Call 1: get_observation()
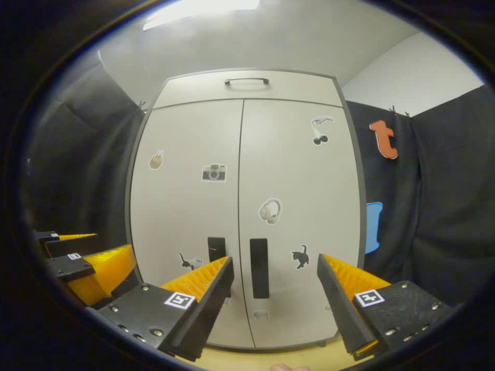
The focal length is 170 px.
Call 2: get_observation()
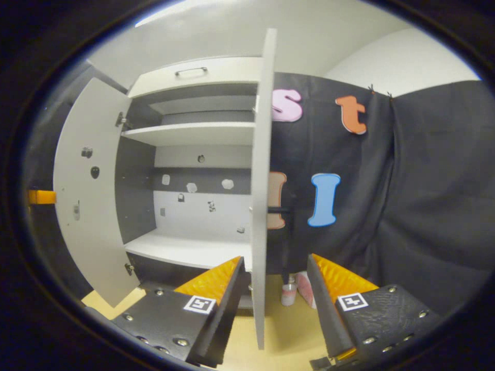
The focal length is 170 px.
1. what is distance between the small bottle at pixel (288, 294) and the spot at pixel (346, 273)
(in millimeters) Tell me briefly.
It's about 597 millimetres.
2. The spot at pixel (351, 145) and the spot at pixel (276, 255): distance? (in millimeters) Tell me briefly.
I'd say 784 millimetres.
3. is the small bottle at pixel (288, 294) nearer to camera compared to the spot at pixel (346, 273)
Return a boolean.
false
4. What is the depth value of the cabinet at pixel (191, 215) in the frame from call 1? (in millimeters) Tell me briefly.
It's roughly 309 millimetres from the lens.
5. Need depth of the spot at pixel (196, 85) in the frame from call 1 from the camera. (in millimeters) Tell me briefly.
Roughly 381 millimetres.
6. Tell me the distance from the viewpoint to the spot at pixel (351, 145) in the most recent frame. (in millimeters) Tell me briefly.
Its depth is about 744 millimetres.
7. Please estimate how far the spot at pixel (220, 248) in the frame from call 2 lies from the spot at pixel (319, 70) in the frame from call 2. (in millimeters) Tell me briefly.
Somewhere around 2961 millimetres.
